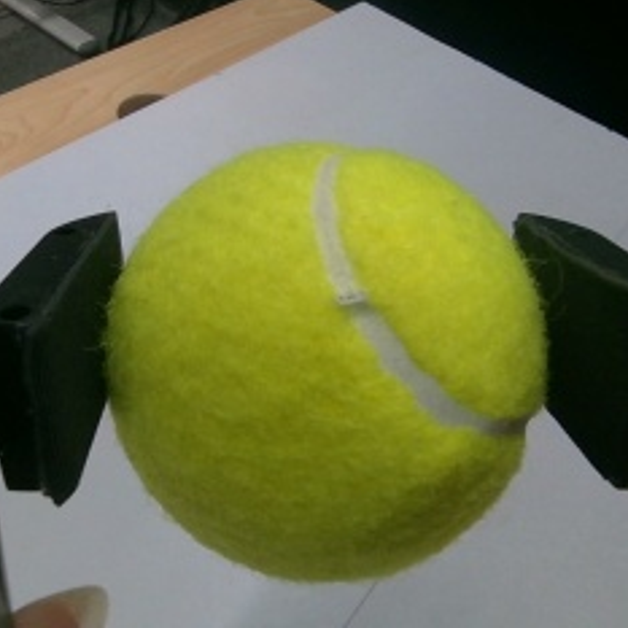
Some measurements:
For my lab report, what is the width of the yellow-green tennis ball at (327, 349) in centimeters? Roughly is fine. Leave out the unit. 6
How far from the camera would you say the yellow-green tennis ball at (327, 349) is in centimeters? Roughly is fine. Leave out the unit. 7
